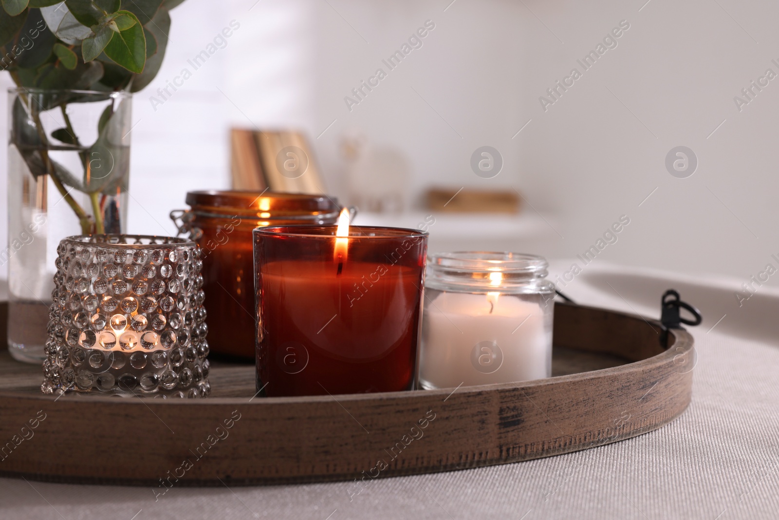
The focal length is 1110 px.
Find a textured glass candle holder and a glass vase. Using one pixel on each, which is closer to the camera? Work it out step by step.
Textured glass candle holder: pixel (128, 317), depth ≈ 55.3 cm
Glass vase: pixel (58, 193), depth ≈ 64.5 cm
Depths: 55.3 < 64.5
Closer to the camera: textured glass candle holder
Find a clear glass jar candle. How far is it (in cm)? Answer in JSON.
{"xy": [485, 319], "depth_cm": 60.2}
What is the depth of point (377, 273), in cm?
54.5
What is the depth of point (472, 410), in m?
0.51
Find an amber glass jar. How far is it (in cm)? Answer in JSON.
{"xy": [236, 253], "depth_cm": 65.6}
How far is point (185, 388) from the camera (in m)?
0.57
